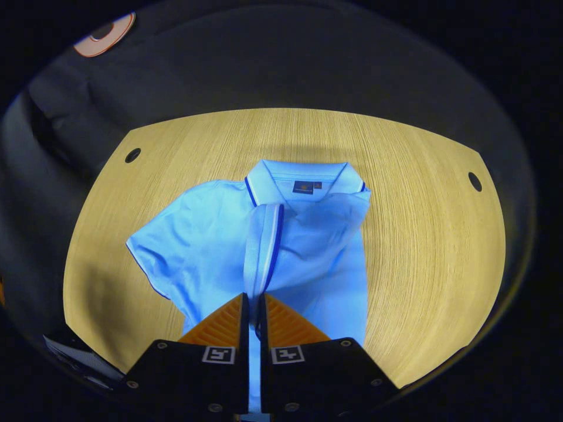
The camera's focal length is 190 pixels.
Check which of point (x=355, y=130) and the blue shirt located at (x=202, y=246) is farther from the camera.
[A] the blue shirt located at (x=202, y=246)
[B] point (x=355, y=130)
[B] point (x=355, y=130)
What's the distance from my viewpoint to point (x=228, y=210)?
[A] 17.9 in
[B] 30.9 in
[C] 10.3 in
[C] 10.3 in
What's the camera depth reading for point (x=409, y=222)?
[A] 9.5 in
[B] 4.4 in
[A] 9.5 in
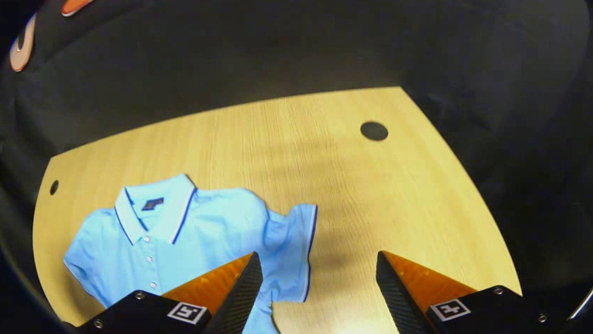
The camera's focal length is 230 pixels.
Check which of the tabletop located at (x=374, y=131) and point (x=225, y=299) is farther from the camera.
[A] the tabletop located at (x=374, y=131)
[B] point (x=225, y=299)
[A] the tabletop located at (x=374, y=131)
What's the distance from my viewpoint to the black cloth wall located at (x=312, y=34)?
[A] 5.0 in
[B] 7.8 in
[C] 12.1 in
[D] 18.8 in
[C] 12.1 in
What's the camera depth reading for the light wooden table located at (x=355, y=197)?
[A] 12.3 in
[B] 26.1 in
[A] 12.3 in
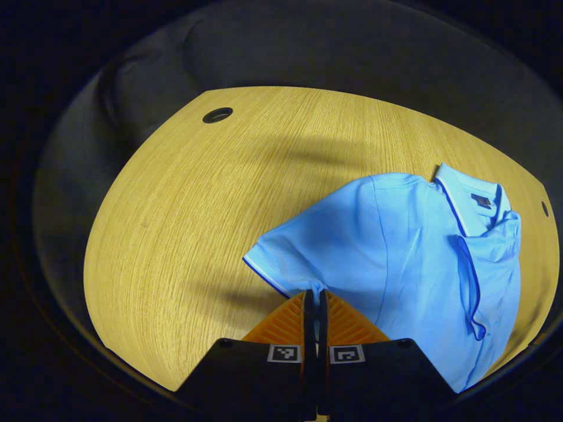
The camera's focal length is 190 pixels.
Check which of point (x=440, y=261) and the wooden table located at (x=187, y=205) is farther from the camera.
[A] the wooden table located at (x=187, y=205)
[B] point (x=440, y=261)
[A] the wooden table located at (x=187, y=205)
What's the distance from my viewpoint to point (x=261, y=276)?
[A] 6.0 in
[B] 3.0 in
[A] 6.0 in
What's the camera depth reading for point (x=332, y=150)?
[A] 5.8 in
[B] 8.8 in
[B] 8.8 in
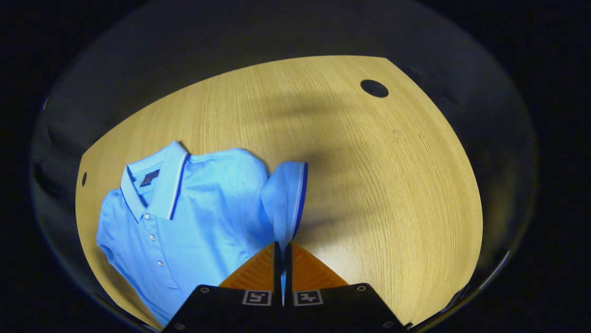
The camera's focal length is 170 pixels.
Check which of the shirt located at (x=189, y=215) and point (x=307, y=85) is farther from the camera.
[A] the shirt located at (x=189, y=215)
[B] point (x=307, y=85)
[B] point (x=307, y=85)
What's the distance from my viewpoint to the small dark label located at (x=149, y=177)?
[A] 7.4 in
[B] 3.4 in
[A] 7.4 in
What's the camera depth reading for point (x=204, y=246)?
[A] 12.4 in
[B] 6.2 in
[B] 6.2 in
